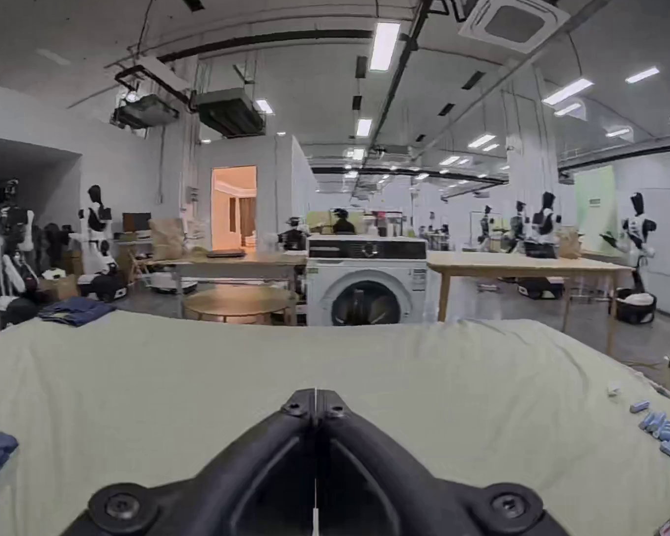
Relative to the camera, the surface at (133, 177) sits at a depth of 4.52 m.
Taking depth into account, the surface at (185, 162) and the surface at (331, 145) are 4.17 m apart.
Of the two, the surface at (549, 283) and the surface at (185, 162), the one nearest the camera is the surface at (549, 283).
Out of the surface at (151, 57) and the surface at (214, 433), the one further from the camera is the surface at (151, 57).
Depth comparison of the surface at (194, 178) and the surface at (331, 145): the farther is the surface at (331, 145).
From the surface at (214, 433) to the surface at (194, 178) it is 6.59 m.
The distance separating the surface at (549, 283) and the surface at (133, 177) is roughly 7.56 m.
